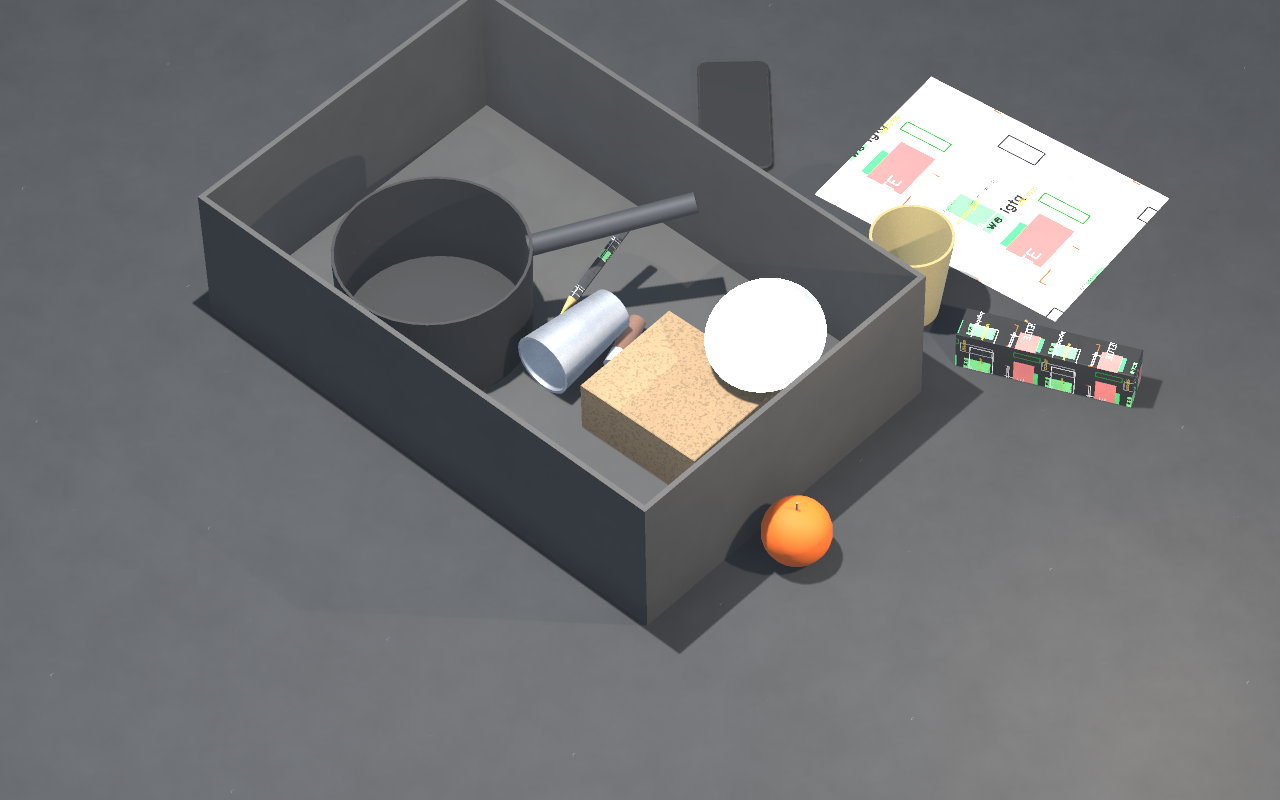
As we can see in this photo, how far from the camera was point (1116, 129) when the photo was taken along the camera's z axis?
526.1 centimetres

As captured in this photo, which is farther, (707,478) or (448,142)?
(448,142)

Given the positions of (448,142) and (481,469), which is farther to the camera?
(448,142)

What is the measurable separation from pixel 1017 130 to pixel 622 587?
751 millimetres

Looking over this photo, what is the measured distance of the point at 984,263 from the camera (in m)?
5.14

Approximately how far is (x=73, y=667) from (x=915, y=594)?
2.648 ft

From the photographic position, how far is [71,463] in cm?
498.3

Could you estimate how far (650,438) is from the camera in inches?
193.70

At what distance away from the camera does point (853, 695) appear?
4.78 metres

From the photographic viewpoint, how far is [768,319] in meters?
4.98

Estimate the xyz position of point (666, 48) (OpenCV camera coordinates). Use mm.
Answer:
(28, -371, 5348)

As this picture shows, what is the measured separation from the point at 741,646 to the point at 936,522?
0.799 ft

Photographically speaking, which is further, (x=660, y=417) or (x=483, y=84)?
(x=483, y=84)

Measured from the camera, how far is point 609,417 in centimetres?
495.1

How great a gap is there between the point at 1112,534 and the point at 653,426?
45.7 centimetres

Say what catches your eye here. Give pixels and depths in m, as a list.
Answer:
- box (1048,357): 4.995 m

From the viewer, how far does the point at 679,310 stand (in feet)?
16.73

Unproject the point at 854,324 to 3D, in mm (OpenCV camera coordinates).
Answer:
(213, -75, 5032)
